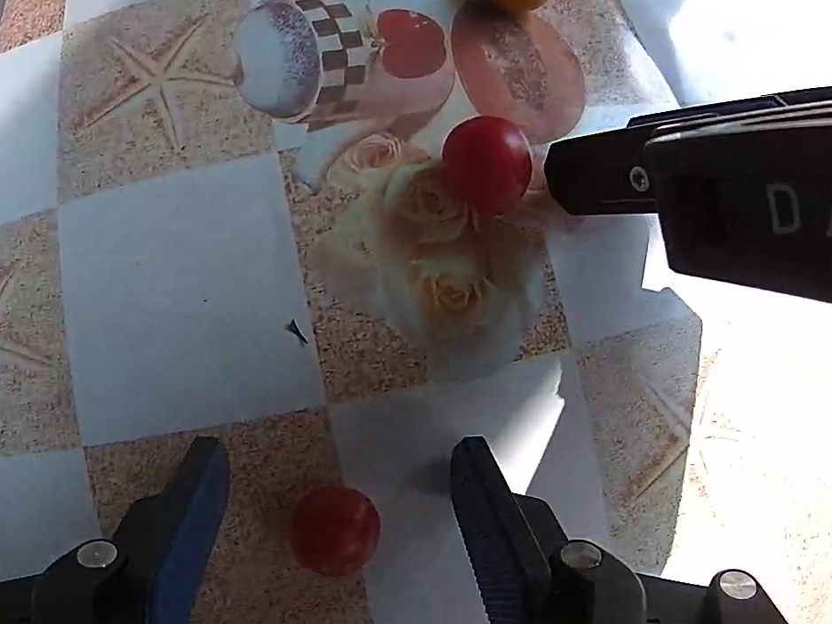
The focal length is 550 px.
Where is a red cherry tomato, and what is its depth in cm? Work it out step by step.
Position in the image: (335, 529)
Edge pixels: (291, 520), (378, 541)
Size in the image = √((378 - 291)² + (541 - 520)²) = 89 px
Real size ≈ 1.9 cm
Distance = focal length · real size / size in the image = 550 · 1.9 / 89 = 11.7 cm
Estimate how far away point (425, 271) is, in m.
0.13
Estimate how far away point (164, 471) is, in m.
0.12
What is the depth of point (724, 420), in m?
0.13
